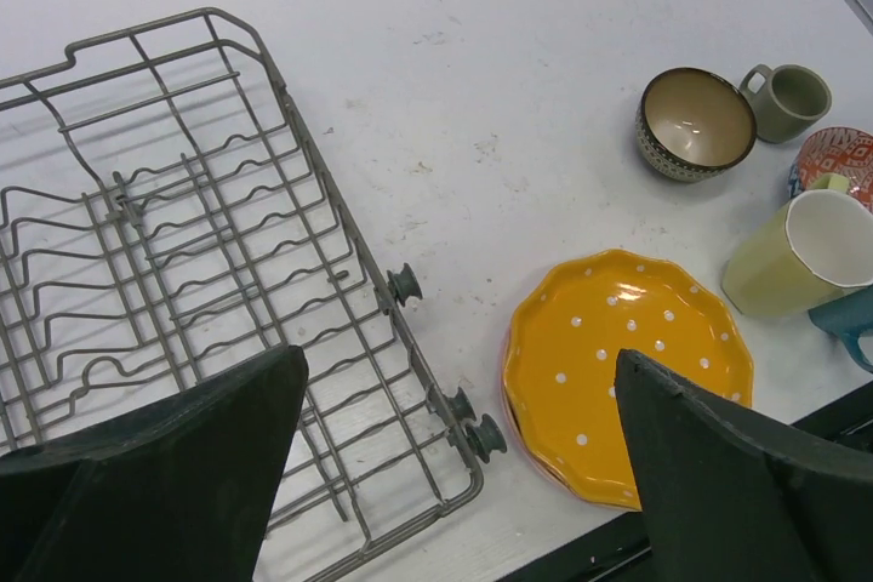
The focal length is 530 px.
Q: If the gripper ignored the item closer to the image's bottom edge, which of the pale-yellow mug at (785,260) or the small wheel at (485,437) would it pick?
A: the pale-yellow mug
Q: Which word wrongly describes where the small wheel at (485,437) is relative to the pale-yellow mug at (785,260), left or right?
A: right
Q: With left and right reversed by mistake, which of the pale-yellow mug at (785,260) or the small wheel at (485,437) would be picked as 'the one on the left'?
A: the pale-yellow mug
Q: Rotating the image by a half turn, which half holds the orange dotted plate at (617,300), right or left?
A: left
